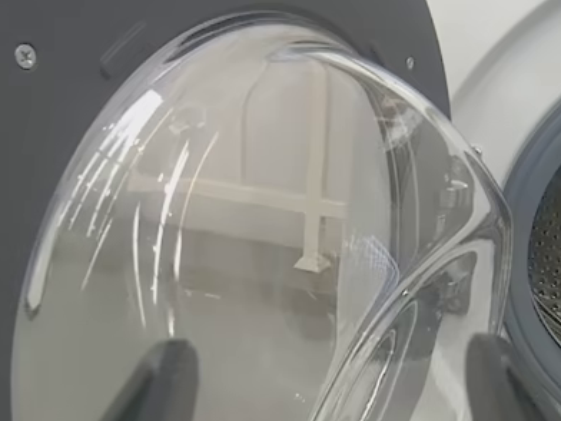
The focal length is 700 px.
[request] I want to know how far the spot at (275, 25) is from the camera.
[reply] 30.0 cm
[request] How far back from the lens is the spot at (65, 93)?
[reply] 23.6 cm
[request] please estimate depth for the spot at (110, 248)
[reply] 24.6 cm
[request] Compare the depth of the spot at (73, 405) and the spot at (334, 59); which is closer to the camera?
[reply] the spot at (73, 405)
[request] Please report how much more distance separates the camera from the spot at (411, 43) than from the spot at (261, 128).
[reply] 14.6 cm
